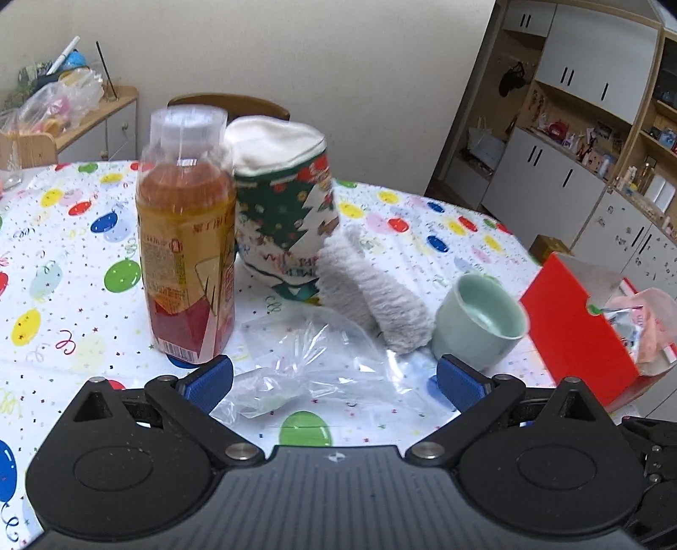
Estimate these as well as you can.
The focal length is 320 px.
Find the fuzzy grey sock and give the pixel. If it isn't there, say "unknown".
column 372, row 288
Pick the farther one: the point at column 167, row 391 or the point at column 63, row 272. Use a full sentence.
Ranking the point at column 167, row 391 and the point at column 63, row 272 by depth, the farther comes out as the point at column 63, row 272.
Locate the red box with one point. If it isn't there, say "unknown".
column 580, row 326
